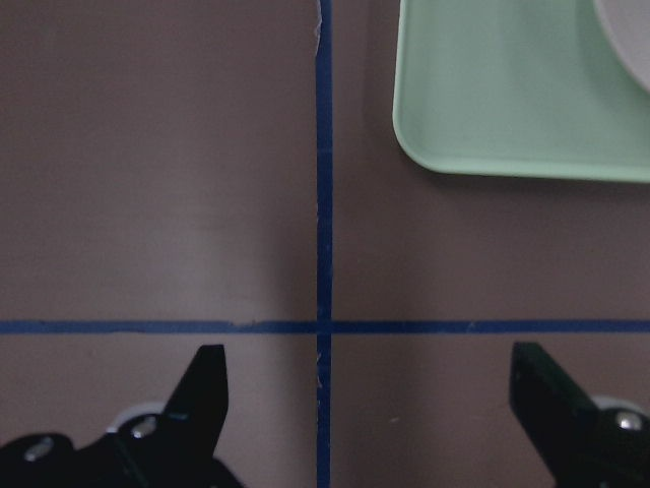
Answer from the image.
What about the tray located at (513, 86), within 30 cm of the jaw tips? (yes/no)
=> yes
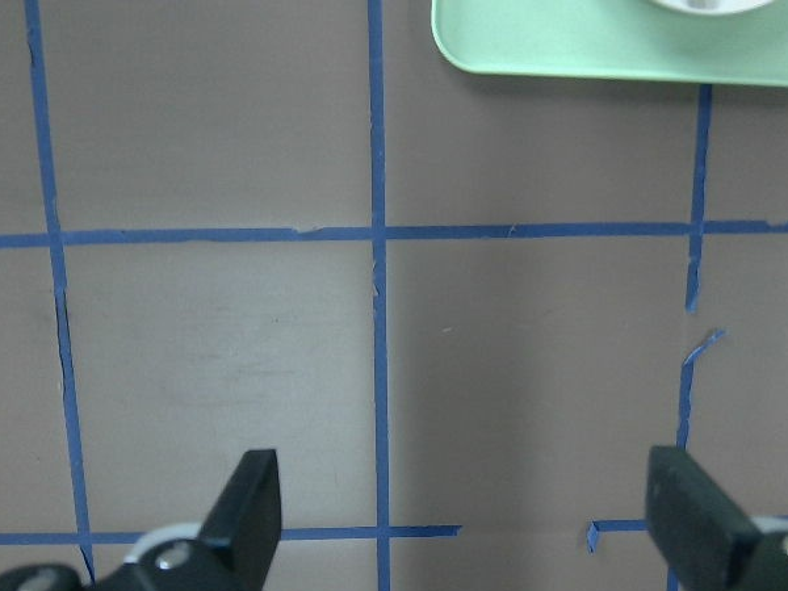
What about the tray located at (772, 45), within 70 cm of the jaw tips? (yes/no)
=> yes
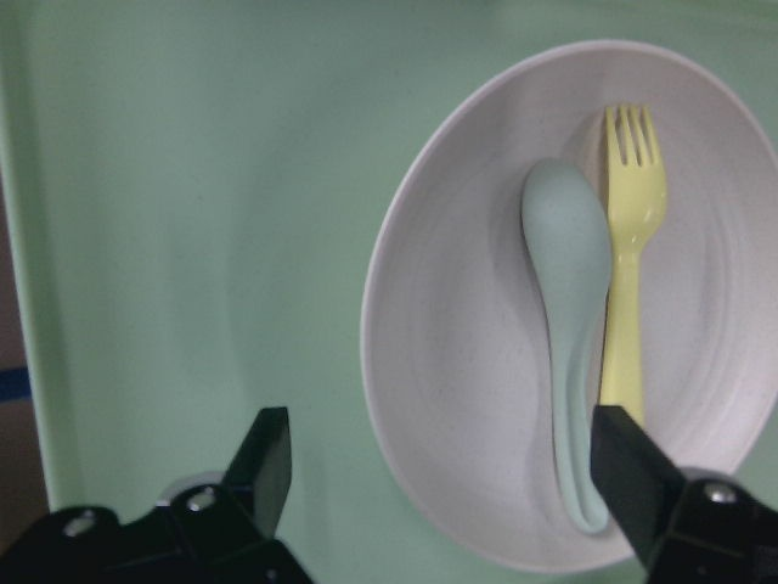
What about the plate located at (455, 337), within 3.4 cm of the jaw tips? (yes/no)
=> no
